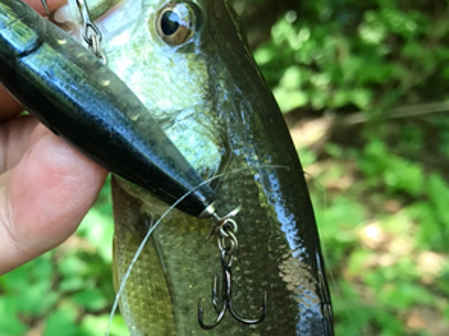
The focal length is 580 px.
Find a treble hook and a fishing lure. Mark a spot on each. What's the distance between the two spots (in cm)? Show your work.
Treble hook: at (227, 288), depth ≈ 14.9 cm
Fishing lure: at (76, 96), depth ≈ 13.7 cm
Gap in the image plane ≈ 5.8 cm
Depth gap = 14.9 - 13.7 = 1.2 cm
Distance = √(gap in the image plane² + depth gap²) = √(5.8² + 1.2²) = 5.9 cm
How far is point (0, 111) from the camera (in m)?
0.217
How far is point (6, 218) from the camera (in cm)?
16.9
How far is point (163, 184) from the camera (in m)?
0.144
